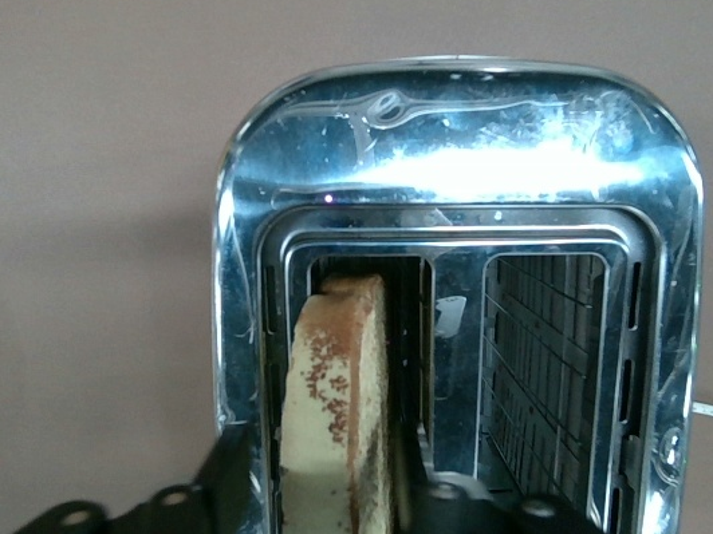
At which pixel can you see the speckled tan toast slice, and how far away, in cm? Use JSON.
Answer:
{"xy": [337, 432], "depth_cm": 12.6}

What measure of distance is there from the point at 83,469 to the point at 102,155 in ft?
0.712

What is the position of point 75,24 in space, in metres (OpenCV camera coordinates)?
(-0.170, -0.147, 0.309)

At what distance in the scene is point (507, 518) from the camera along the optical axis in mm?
112

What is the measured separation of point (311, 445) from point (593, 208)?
101 mm

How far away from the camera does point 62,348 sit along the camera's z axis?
1.134 ft

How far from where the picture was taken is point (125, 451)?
1.177 feet

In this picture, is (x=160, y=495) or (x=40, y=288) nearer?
(x=160, y=495)

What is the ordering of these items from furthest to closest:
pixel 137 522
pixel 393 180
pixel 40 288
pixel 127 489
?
pixel 127 489 → pixel 40 288 → pixel 393 180 → pixel 137 522

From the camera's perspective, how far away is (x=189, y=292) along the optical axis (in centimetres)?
33.9

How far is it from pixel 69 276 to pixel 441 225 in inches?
11.15

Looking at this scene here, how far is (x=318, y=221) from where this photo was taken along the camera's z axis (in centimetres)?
15.0

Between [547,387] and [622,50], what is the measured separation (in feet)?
0.746

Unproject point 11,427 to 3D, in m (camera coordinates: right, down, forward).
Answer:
(-0.238, 0.111, 0.355)

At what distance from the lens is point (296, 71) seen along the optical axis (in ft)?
1.032

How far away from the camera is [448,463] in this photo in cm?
16.9

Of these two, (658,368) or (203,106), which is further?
(203,106)

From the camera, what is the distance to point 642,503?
16.5 cm
